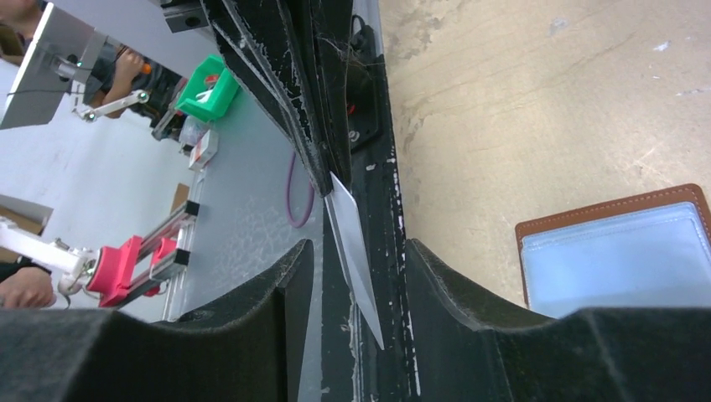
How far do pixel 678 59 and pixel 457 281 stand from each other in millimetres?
249

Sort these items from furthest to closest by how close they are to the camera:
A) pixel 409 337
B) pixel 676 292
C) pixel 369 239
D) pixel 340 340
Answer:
pixel 369 239, pixel 340 340, pixel 409 337, pixel 676 292

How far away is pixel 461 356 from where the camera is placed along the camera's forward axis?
0.06 metres

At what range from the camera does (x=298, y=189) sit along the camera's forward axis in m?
0.49

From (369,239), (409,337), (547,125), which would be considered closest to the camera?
(547,125)

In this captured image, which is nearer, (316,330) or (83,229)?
(316,330)

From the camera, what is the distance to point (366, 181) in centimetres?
40.5

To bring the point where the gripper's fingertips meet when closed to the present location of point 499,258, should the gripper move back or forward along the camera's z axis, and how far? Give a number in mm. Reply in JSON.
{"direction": "forward", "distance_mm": 122}

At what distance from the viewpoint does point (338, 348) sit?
34.5 centimetres

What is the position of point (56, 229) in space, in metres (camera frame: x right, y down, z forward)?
(-1.935, 0.139, 2.275)

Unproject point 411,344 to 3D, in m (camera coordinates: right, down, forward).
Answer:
(0.040, 0.112, 0.296)

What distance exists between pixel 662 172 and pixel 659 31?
0.10m

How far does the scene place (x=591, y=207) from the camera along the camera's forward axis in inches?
9.15

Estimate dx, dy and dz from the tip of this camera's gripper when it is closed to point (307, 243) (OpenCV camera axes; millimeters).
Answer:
(-19, -1, -11)

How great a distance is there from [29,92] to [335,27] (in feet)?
4.29

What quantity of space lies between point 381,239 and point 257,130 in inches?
16.40

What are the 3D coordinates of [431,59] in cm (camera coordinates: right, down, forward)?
(7.7, -16.5, 40.4)

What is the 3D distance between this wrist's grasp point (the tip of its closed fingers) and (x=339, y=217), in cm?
1.4

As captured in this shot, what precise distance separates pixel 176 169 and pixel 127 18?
7.607 ft

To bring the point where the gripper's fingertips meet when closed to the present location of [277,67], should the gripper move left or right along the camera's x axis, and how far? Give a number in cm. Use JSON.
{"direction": "left", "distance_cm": 2.6}

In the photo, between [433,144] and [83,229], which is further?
[83,229]

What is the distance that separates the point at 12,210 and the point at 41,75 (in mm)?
1717

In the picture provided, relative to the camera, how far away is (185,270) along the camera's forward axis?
0.70 metres

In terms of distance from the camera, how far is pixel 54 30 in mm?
966

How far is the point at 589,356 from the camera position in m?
0.03

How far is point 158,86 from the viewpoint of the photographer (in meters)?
1.62
